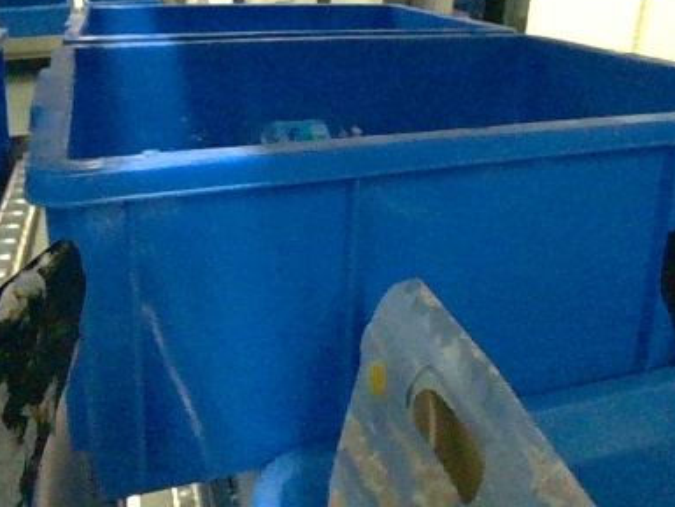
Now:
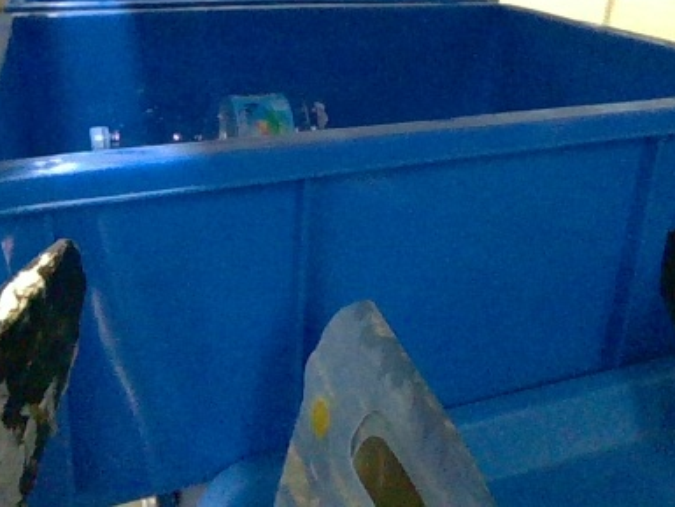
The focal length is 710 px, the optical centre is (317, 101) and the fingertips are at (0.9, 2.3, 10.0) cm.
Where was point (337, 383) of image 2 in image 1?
[392, 348]
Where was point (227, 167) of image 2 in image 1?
[286, 166]
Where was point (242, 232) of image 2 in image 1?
[298, 227]
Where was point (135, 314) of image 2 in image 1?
[199, 303]
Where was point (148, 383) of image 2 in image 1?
[208, 370]
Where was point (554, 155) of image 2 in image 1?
[580, 161]
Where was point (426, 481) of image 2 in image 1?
[475, 417]
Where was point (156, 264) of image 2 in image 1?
[221, 255]
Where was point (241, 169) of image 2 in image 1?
[299, 168]
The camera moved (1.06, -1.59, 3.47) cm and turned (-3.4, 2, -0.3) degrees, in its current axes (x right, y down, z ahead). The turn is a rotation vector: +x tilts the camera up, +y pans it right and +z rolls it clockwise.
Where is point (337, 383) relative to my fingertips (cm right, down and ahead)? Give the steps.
Same point in image 1: (392, 348)
Lens distortion: small
Without the rotation = (392, 348) rotated by (3.4, -2, 0.3) degrees = (365, 301)
Parallax in y = 301 − 383 = -82 px
Pixels from centre = 301 − 101 = 200 px
Depth = (focal length × move down − pixels from centre × move ahead) / parallax = (710 × (-1.59) − 200 × 3.47) / (-82) = (-1128.9 − 694) / (-82) = -1822.9 / (-82) = 22.2 cm
Right of the camera = (x − centre x) × depth / focal length = (337 − 317) × 22.2 / 710 = 0.6 cm
Down from the camera = (y − centre y) × depth / focal length = (383 − 101) × 22.2 / 710 = 8.8 cm
From the fingertips = (right, down, depth) − fingertips = (0.6, 8.8, 22.2) − (0.9, 2.3, 10.0) = (-0.3, 6.5, 12.2) cm
Between the fingers? no
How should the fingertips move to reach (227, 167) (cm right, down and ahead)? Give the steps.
Same point in image 1: (286, 166)
Lens distortion: small
Without the rotation = (286, 166) rotated by (3.4, -2, 0.3) degrees = (261, 124)
Parallax in y = 124 − 167 = -43 px
Pixels from centre = 124 − 101 = 23 px
Depth = (focal length × move down − pixels from centre × move ahead) / parallax = (710 × (-1.59) − 23 × 3.47) / (-43) = (-1128.9 − 79.81) / (-43) = -1208.71 / (-43) = 28.1 cm
Right of the camera = (x − centre x) × depth / focal length = (227 − 317) × 28.1 / 710 = -3.6 cm
Down from the camera = (y − centre y) × depth / focal length = (167 − 101) × 28.1 / 710 = 2.6 cm
From the fingertips = (right, down, depth) − fingertips = (-3.6, 2.6, 28.1) − (0.9, 2.3, 10.0) = (-4.5, 0.3, 18.1) cm
Between the fingers? no
